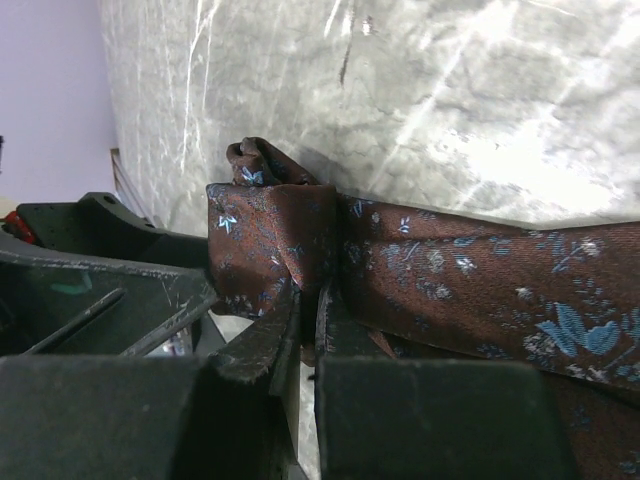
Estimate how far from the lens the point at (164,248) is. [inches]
Depth: 9.0 inches.
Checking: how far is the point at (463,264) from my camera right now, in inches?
It's about 4.1 inches away.
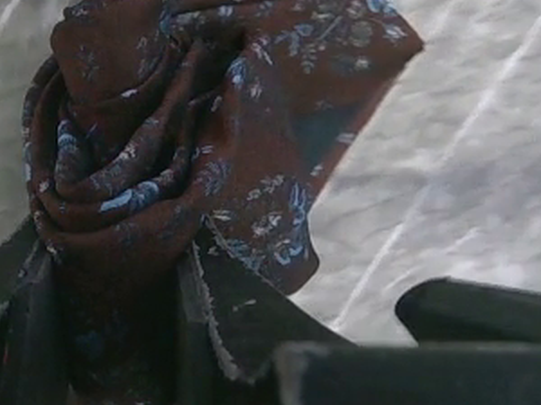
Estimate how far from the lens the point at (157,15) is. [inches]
Depth: 4.9 inches.
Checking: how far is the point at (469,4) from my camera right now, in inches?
It's about 8.9 inches away.
